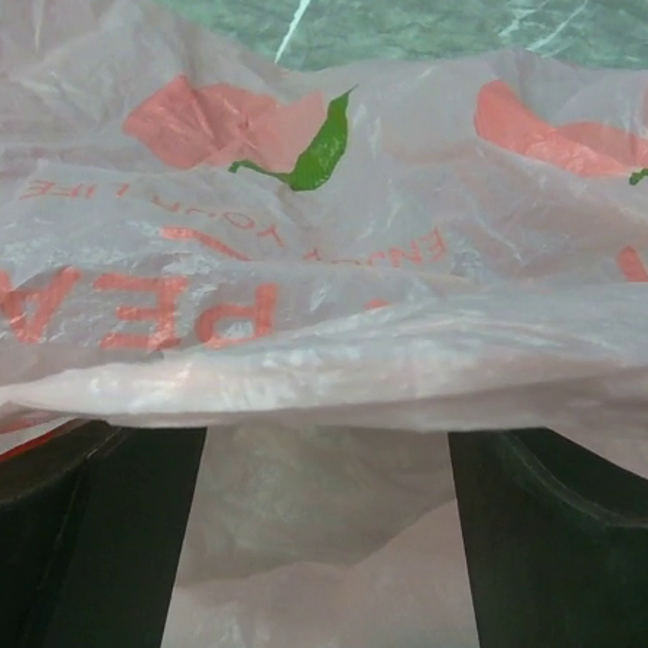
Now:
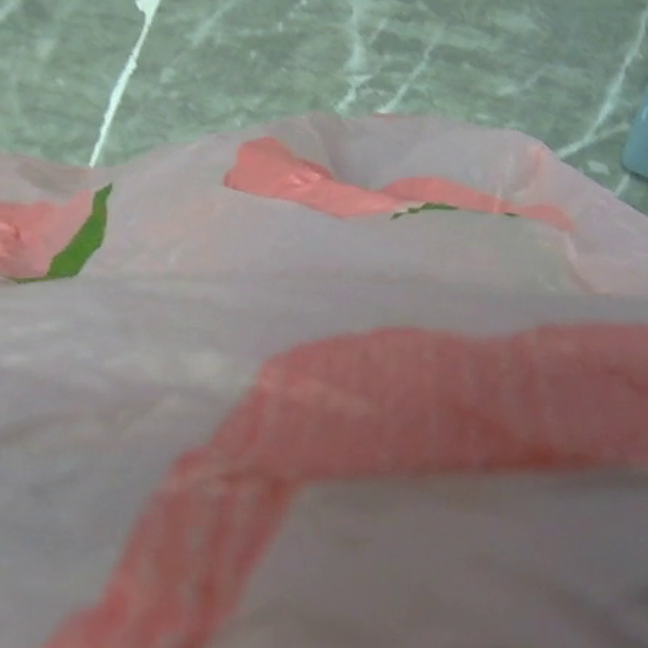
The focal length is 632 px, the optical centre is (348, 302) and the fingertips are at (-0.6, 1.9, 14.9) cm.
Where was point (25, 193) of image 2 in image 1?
[250, 83]
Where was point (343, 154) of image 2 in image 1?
[529, 90]
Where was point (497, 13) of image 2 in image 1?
out of view
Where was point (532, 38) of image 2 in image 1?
out of view
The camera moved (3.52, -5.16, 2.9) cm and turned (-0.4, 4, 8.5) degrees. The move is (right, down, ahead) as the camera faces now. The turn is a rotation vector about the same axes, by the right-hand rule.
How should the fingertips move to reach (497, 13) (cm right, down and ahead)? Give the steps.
Match in image 1: out of view, so can't triangulate
Estimated depth ~ 27.8 cm
Right of the camera = (x - centre x) * depth / focal length = (497 - 348) * 27.8 / 632 = 6.6 cm
Down from the camera = (y - centre y) * depth / focal length = (13 - 302) * 27.8 / 632 = -12.7 cm
Offset = (right, down, depth) - fingertips = (6.6, -12.7, 27.8) - (-0.6, 1.9, 14.9) = (7.2, -14.6, 12.9) cm
Is that point where the fingertips would close? no
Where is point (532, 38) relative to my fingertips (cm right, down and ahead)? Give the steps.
Match in image 1: out of view, so can't triangulate
Estimated depth ~ 27.5 cm
Right of the camera = (x - centre x) * depth / focal length = (532 - 348) * 27.5 / 632 = 8.0 cm
Down from the camera = (y - centre y) * depth / focal length = (38 - 302) * 27.5 / 632 = -11.5 cm
Offset = (right, down, depth) - fingertips = (8.0, -11.5, 27.5) - (-0.6, 1.9, 14.9) = (8.6, -13.4, 12.6) cm
Is that point where the fingertips would close? no
